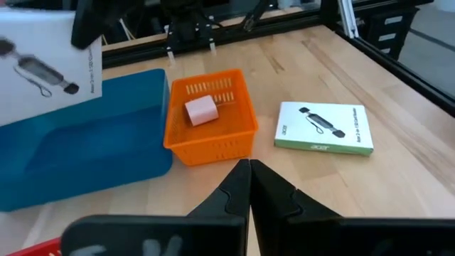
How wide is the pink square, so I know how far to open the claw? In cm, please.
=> approximately 4.4 cm
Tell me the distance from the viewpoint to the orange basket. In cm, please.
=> approximately 36.2 cm
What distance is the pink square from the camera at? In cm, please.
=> approximately 35.4 cm
